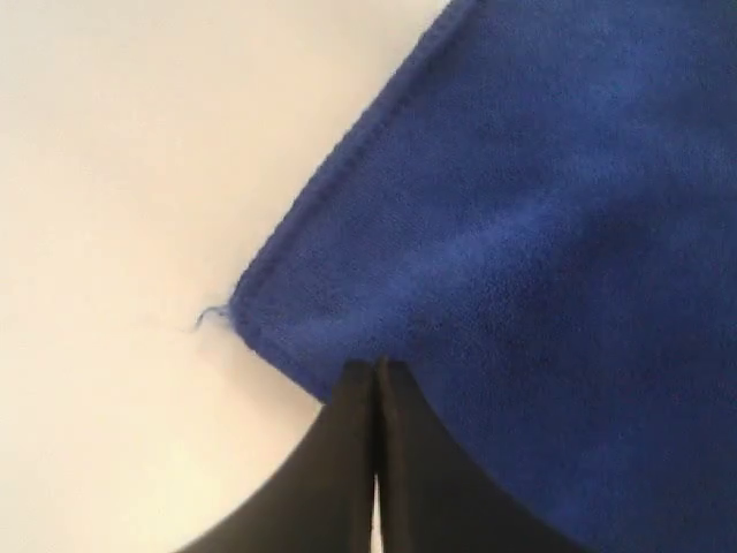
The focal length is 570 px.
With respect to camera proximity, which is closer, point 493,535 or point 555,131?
point 493,535

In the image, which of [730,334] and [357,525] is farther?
[730,334]

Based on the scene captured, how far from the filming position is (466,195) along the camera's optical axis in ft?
0.617

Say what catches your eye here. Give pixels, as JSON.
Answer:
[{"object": "small loose thread", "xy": [222, 309]}]

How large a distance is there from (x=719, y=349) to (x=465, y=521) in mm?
143

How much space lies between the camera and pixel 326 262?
18.9 centimetres

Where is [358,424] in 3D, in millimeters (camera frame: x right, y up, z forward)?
(-1, -27, 89)

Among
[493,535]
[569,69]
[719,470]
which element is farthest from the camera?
[569,69]

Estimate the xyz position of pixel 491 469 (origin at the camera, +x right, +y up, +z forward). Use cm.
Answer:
(3.6, -6.4, 16.6)

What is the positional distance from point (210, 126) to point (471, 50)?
9.8cm

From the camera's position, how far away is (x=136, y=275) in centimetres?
19.8

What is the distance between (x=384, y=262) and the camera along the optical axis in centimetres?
18.5

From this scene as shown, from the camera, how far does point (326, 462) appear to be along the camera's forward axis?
0.079 m

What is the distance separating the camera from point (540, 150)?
18.8 centimetres

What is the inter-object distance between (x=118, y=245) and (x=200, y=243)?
0.029 meters

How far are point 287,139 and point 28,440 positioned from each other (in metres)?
0.132

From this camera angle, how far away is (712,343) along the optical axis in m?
0.172

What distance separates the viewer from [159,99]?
8.28 inches
